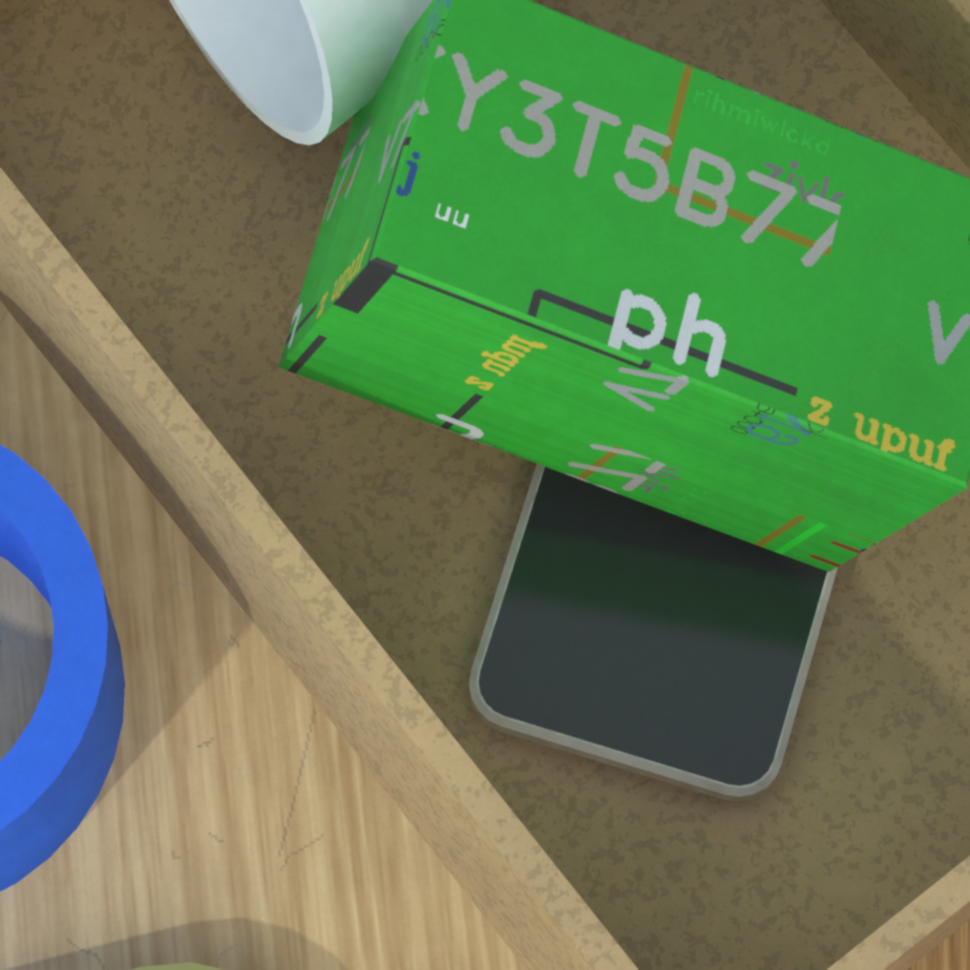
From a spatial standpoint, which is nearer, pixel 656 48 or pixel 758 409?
pixel 758 409

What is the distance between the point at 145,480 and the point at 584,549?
3.85 inches

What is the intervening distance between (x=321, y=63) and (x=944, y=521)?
17.6 centimetres

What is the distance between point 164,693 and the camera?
727mm

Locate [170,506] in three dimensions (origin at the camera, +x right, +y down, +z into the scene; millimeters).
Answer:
(-68, 5, 730)

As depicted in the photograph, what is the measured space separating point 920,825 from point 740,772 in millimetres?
41

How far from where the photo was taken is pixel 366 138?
691mm

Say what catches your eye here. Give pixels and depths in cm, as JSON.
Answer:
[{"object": "box", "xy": [647, 282], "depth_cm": 65.2}]

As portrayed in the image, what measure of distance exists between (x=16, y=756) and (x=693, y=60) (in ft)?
0.758

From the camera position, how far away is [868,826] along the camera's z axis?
28.33 inches

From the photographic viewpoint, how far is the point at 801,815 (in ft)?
2.362

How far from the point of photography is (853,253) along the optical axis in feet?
2.196

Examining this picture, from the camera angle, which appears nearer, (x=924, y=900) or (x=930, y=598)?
(x=924, y=900)

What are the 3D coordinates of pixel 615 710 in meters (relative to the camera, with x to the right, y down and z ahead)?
(0.028, 0.048, 0.717)

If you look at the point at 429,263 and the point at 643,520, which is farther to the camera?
the point at 643,520

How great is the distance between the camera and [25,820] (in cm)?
67.5

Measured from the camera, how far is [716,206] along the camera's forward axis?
0.662 metres

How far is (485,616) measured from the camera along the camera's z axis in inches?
28.80
